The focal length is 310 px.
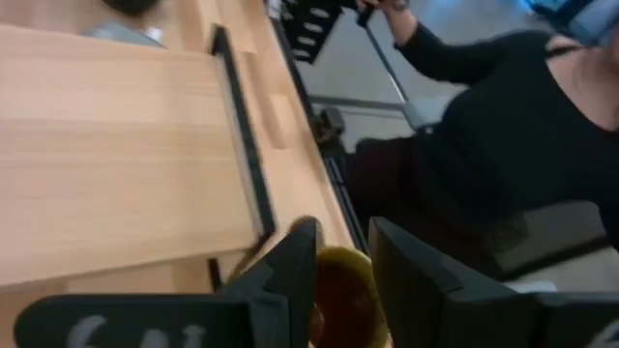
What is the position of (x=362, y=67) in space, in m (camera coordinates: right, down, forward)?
(0.341, -0.760, 2.153)

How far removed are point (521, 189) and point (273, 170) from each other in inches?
17.93

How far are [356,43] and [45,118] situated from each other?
234.7cm

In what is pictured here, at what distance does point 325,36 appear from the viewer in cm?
90.9

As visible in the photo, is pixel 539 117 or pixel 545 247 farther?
pixel 545 247

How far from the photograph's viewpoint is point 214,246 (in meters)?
0.216

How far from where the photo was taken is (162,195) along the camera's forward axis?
0.713 ft

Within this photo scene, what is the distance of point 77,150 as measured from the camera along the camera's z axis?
209 mm

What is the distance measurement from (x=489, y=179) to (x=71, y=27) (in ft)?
2.384

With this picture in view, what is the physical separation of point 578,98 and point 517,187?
0.565 ft

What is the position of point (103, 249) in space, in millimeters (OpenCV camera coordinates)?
(-126, 44, 188)

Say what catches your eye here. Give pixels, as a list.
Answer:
- brown mug [340,296]

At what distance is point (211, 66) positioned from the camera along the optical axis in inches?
11.99

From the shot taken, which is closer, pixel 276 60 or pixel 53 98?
pixel 53 98

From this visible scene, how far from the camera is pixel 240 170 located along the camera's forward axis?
10.06 inches

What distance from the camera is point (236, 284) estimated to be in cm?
6.2

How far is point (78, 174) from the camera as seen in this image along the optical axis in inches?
7.93

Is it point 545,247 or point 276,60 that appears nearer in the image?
point 276,60
